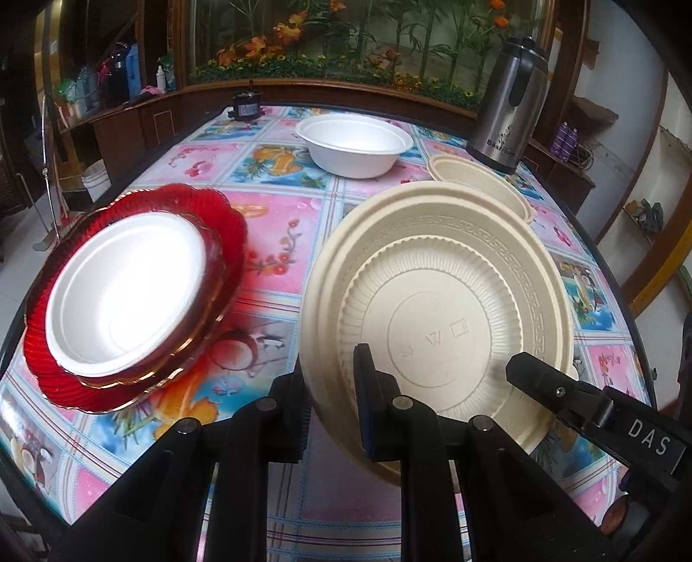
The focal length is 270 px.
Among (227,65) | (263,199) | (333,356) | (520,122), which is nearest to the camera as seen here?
(333,356)

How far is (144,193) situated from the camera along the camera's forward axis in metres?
0.194

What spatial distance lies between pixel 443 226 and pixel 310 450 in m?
0.146

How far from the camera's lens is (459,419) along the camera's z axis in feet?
0.398

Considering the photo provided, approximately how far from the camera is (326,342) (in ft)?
0.323

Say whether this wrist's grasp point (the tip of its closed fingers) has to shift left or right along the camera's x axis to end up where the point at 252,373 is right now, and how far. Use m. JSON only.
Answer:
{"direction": "left", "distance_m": 0.050}

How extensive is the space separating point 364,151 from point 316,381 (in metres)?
0.243

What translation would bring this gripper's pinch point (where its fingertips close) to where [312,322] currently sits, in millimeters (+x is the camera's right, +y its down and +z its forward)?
(-7, -20, -33)

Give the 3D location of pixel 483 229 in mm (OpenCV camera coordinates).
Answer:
(86, -31, 133)

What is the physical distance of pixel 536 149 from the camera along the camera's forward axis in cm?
96.3

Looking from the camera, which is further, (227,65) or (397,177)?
(227,65)

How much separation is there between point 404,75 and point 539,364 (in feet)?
4.439

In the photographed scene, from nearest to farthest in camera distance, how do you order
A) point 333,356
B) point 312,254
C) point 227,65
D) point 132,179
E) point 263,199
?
point 333,356, point 312,254, point 263,199, point 132,179, point 227,65

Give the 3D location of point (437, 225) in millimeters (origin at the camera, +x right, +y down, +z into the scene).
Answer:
(59, -32, 139)

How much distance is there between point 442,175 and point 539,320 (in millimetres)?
243

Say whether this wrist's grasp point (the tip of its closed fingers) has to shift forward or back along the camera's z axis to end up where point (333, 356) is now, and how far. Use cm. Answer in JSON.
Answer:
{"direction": "back", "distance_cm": 3.1}

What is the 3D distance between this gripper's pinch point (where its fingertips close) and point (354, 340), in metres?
0.013

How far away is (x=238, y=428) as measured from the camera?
0.066 m

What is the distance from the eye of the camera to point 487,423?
6.3 centimetres

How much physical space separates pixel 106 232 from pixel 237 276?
12.9 centimetres

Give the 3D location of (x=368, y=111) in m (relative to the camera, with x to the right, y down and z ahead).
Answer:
(0.086, -0.411, 0.538)

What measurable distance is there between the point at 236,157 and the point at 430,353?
35.4 cm

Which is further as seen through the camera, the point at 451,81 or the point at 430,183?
the point at 451,81

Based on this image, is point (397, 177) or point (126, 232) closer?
point (126, 232)

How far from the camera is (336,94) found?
3.296 feet

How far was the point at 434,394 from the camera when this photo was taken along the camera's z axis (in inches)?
5.08

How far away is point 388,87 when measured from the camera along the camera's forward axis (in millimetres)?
988
